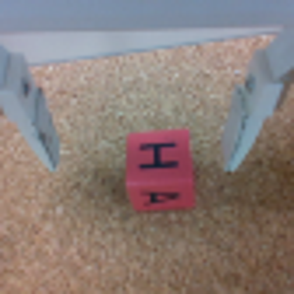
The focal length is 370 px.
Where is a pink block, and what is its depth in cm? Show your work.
Location: (159, 166)
Opposite edges: (161, 131), (161, 208)
Span in the image = 208 − 131 = 77 px
True span ≈ 4.3 cm
Distance = focal length × true span ÷ span in the image = 370 × 4.3 ÷ 77 = 20.7 cm
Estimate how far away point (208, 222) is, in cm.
21.1
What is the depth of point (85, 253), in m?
0.207
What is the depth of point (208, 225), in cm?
20.9
